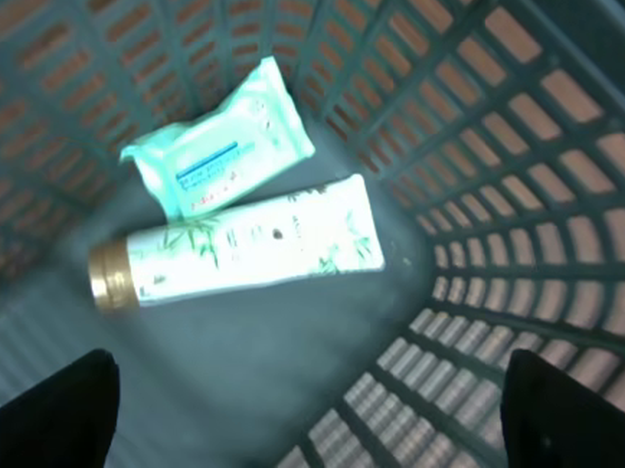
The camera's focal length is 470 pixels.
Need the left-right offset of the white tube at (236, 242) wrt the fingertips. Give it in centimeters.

5.0 to the left

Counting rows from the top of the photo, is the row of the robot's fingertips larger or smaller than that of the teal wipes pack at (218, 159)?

larger

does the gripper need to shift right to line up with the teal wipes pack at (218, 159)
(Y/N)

N

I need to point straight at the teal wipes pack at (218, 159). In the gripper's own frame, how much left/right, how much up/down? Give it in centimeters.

6.4 to the left; 4.7 down

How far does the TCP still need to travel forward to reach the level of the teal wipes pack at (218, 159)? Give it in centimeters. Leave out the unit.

26.0

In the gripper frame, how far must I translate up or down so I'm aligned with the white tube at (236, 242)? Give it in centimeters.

10.3 down

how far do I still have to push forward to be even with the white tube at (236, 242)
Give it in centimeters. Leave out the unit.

23.2

